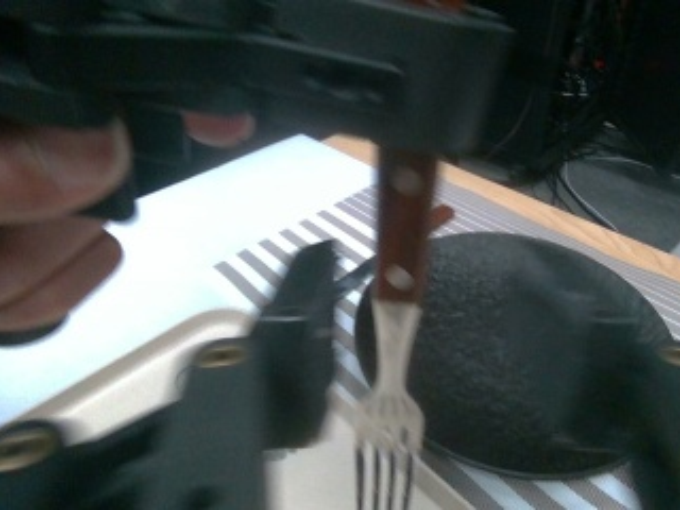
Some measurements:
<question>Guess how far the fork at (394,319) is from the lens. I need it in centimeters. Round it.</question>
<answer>Roughly 10 cm.</answer>
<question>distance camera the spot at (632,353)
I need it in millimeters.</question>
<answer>Roughly 89 mm.</answer>
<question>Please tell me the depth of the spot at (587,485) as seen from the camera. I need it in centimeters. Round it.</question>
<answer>Roughly 24 cm.</answer>
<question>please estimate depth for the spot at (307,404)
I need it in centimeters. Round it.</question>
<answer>Roughly 10 cm.</answer>
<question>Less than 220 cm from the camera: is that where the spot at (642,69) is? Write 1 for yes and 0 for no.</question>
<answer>1</answer>
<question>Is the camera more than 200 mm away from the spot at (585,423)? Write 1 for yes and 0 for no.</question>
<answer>0</answer>
